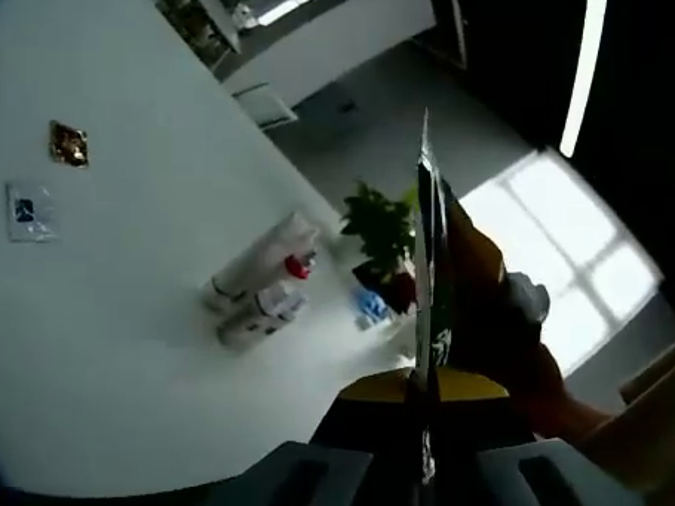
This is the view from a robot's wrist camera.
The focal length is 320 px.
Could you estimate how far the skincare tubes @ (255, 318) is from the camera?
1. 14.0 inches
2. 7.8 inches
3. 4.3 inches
1. 14.0 inches
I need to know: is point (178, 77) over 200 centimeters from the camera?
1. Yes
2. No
2. No
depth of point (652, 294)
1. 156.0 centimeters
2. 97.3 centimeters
1. 156.0 centimeters
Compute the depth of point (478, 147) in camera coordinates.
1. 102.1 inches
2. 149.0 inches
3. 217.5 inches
1. 102.1 inches
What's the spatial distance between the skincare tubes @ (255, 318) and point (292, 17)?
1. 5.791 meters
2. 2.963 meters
2. 2.963 meters
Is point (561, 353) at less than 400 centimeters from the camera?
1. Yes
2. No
1. Yes
